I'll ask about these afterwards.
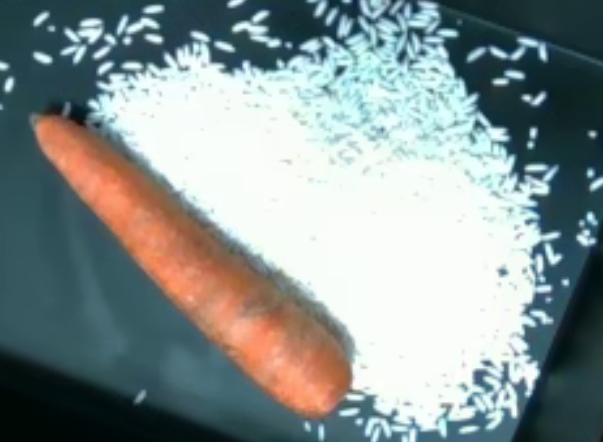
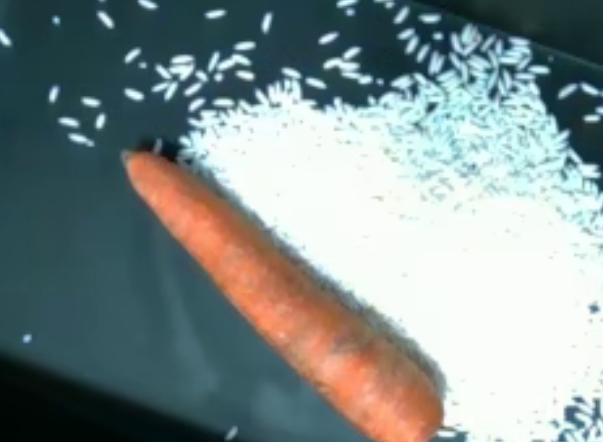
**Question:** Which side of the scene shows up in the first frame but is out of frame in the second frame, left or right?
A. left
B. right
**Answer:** B.

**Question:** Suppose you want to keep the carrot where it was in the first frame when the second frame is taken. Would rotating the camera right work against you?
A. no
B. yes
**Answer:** A.

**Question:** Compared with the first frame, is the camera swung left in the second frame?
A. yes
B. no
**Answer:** A.

